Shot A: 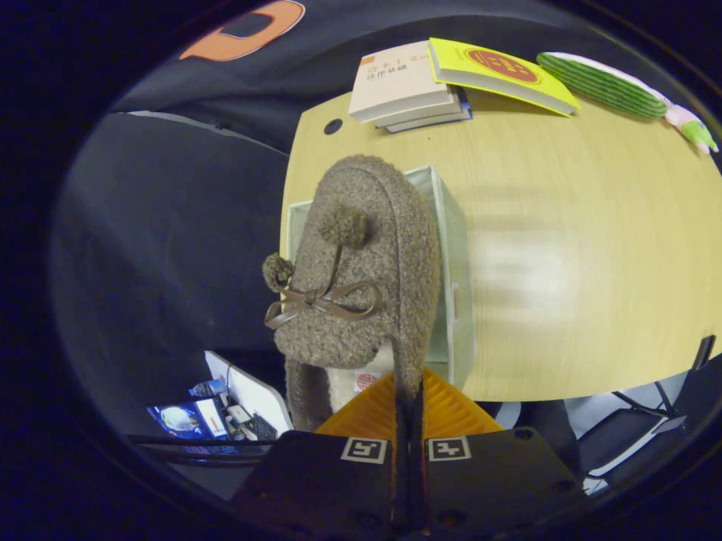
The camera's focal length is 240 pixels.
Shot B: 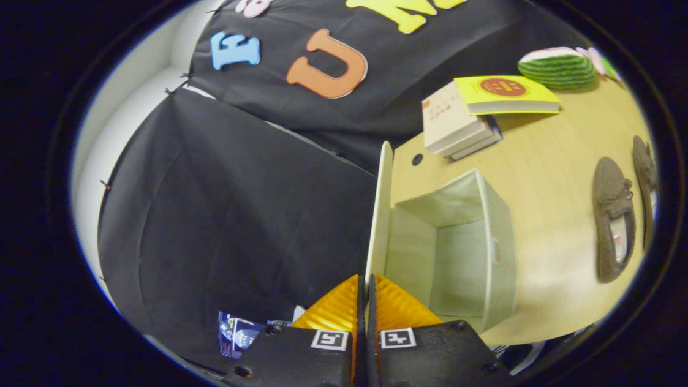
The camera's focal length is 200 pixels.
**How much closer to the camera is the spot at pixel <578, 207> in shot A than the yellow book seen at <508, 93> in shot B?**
4.3 cm

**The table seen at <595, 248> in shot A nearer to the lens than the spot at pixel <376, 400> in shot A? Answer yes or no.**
no

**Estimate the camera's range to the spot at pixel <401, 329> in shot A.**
11.2 cm

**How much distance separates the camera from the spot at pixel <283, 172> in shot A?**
91.9 cm

